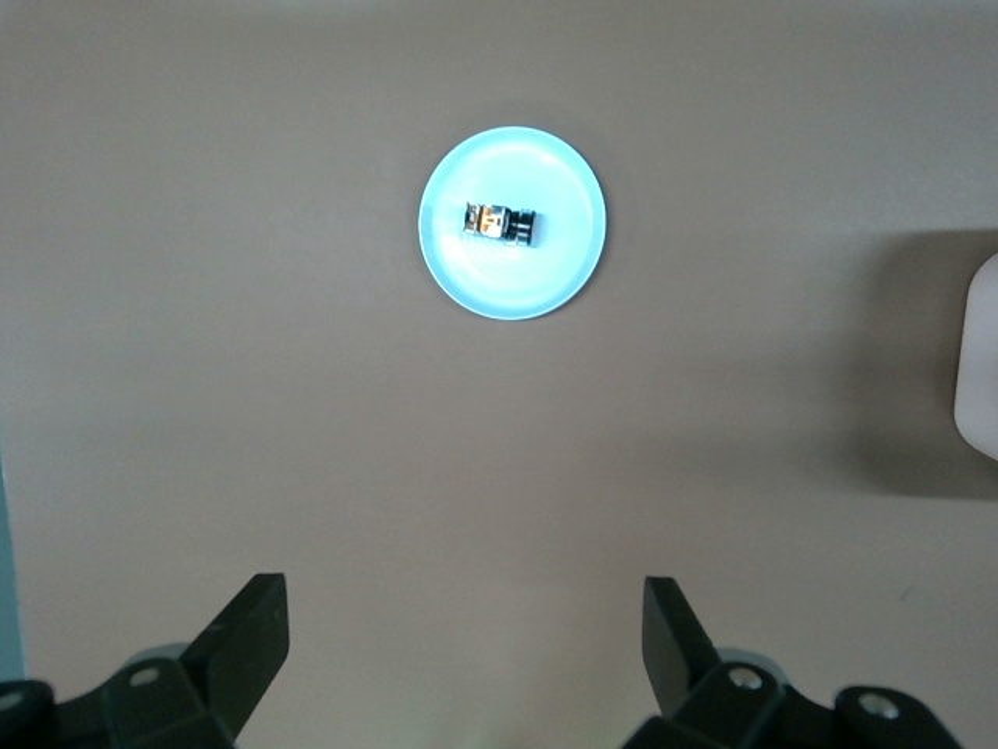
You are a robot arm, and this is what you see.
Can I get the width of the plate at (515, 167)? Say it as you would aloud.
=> nineteen centimetres
